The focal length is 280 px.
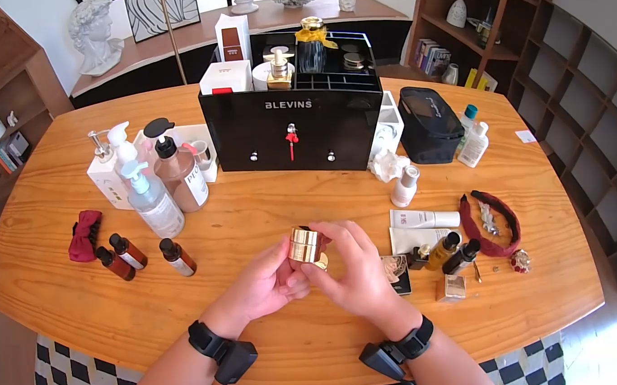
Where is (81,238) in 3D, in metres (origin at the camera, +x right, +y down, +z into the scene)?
(-0.463, 0.090, 0.421)

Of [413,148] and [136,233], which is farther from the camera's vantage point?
[413,148]

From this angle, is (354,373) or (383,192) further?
(383,192)

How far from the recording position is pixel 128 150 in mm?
398

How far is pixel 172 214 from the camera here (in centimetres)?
44.4

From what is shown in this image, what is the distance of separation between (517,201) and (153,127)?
0.763 meters

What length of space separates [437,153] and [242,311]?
20.09 inches

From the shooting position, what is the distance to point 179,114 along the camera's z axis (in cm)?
63.1

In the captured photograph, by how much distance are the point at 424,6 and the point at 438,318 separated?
2378mm

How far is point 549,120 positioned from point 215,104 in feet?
8.381

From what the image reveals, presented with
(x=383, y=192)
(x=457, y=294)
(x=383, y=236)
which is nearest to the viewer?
(x=457, y=294)

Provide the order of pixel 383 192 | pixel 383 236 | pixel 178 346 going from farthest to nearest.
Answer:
pixel 383 192
pixel 383 236
pixel 178 346

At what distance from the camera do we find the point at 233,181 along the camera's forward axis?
1.827 ft

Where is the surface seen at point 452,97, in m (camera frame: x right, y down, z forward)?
(0.452, -0.300, 0.751)

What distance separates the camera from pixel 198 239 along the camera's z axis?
0.474 meters

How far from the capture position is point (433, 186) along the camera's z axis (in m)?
0.550

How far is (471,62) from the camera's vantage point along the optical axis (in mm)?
1836

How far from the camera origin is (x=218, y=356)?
1.016ft

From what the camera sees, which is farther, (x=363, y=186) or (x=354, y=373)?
(x=363, y=186)

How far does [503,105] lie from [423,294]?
77.1cm

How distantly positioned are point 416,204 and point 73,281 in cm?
72.1

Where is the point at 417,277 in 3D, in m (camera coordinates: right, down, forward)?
(0.186, 0.142, 0.430)

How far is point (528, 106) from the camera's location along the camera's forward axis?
6.083ft
